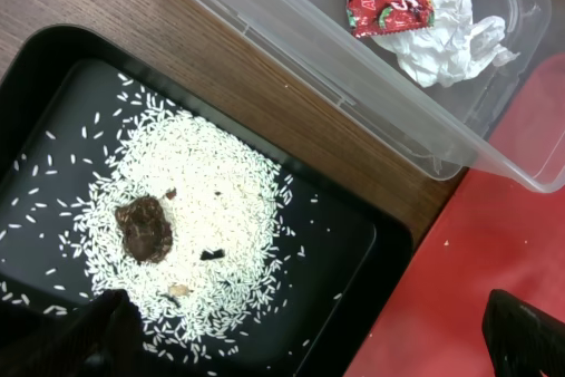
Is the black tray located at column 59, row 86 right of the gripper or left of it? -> I'm going with left.
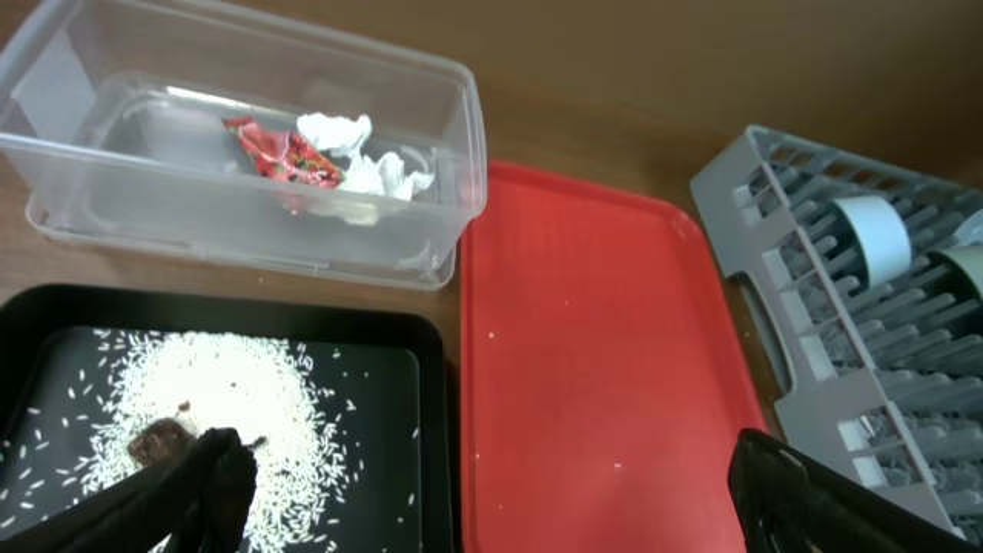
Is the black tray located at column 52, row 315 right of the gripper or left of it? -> I'm going with left.
